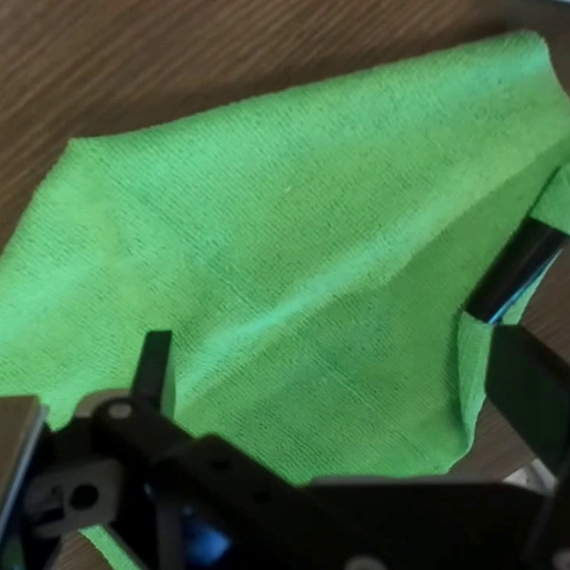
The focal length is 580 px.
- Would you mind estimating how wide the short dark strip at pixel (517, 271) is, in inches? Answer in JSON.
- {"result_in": 0.8}
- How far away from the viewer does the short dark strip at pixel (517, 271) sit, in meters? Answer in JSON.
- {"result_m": 0.264}
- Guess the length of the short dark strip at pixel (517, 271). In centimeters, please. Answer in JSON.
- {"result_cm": 5.2}
